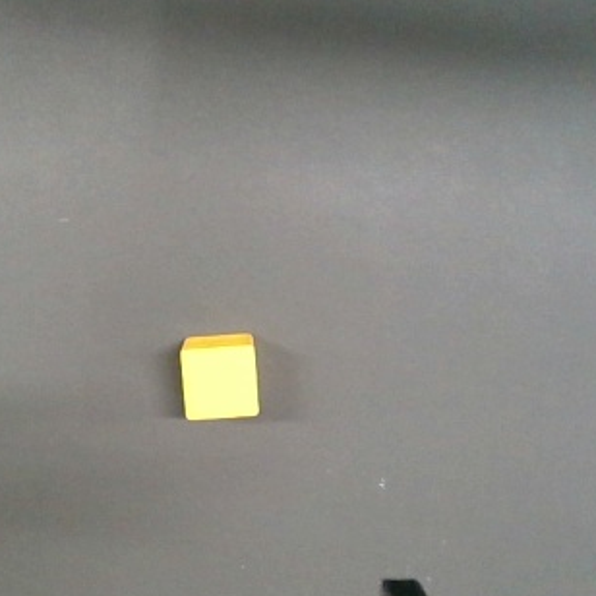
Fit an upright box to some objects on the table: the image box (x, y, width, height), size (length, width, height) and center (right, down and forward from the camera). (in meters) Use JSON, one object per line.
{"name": "yellow cube", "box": [180, 333, 79, 87], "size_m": [0.050, 0.049, 0.056], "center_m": [-0.055, 0.053, 0.525]}

